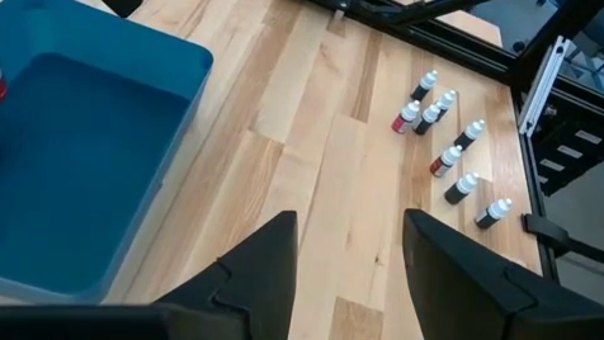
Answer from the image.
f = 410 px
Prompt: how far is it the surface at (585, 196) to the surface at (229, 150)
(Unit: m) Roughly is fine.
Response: 2.14

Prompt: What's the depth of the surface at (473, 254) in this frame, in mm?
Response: 76

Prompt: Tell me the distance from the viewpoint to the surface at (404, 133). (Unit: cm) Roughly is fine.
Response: 52

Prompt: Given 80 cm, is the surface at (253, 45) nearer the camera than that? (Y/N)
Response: Y.

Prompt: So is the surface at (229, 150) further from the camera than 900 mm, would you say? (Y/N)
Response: N.

